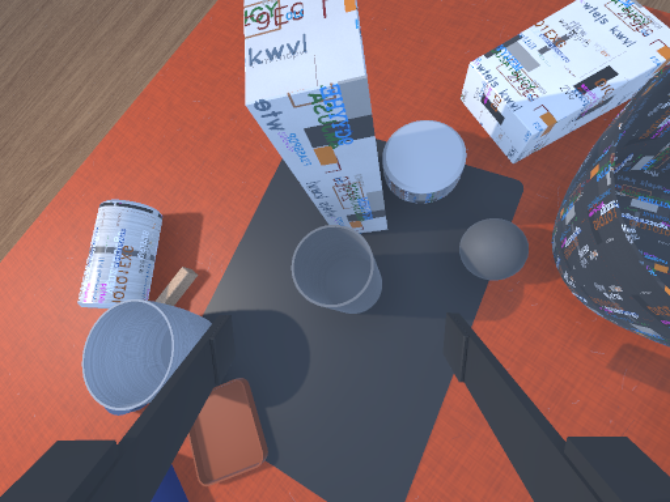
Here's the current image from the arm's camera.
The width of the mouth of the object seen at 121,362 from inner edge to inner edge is 9 cm.
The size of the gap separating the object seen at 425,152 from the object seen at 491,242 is 5 cm.
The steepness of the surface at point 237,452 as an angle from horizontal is 0 deg.
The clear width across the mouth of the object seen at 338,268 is 6 cm.
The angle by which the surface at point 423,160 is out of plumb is 90 deg.
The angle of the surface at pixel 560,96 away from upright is 90 deg.
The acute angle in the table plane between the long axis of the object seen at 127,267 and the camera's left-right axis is 87 deg.
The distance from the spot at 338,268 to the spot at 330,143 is 19 cm.
